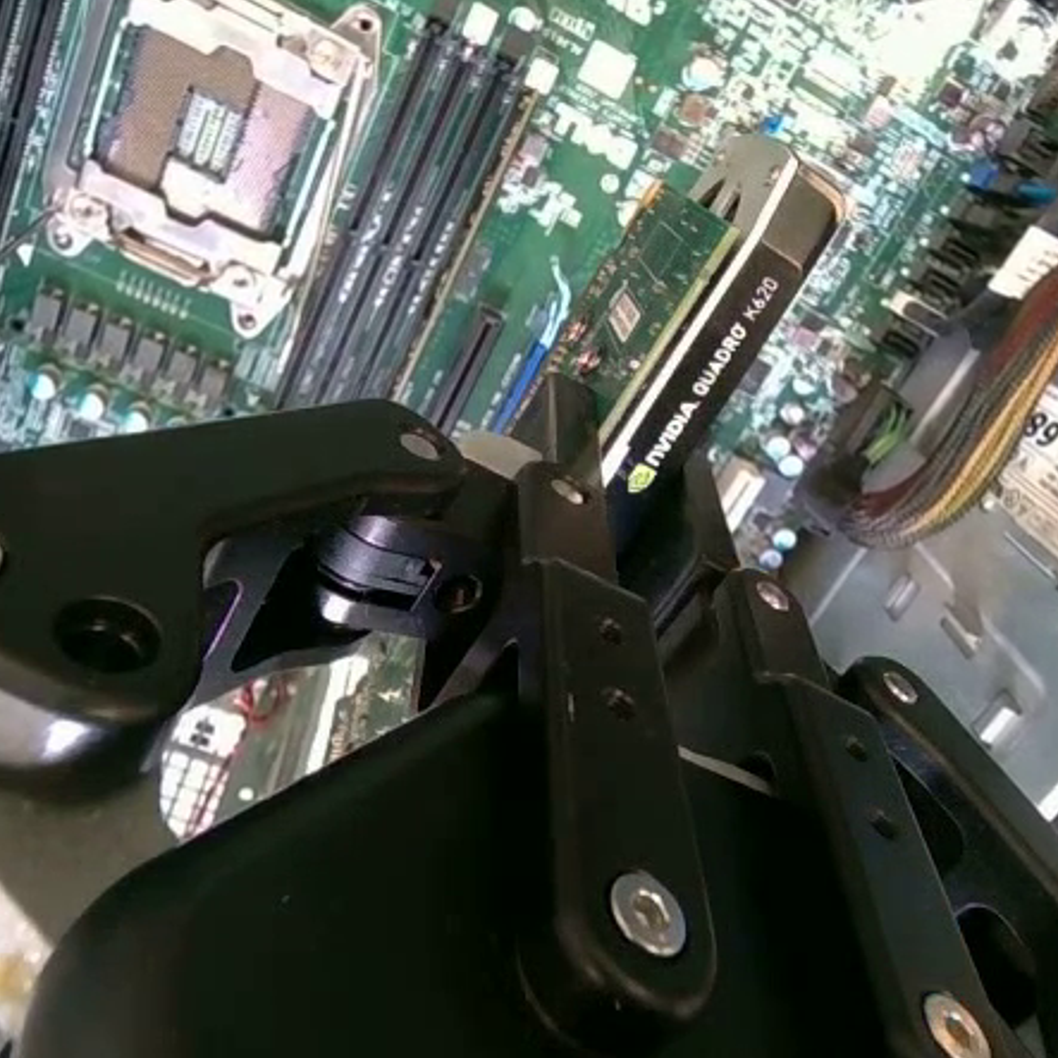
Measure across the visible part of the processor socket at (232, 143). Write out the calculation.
Actual size ≈ 7.7 cm
Edges: (70, 79), (339, 185)
Size in the image = √((339 - 70)² + (185 - 79)²) = 289 px
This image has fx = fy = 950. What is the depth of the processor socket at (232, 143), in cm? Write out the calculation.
Distance = focal length · actual size / size in the image = 950 · 7.7 / 289 = 25.3 cm
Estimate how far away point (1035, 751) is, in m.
0.226
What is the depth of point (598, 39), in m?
0.270
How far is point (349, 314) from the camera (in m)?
0.294
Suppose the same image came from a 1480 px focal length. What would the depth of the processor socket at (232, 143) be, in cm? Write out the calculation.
Distance = focal length · actual size / size in the image = 1480 · 7.7 / 289 = 39.4 cm
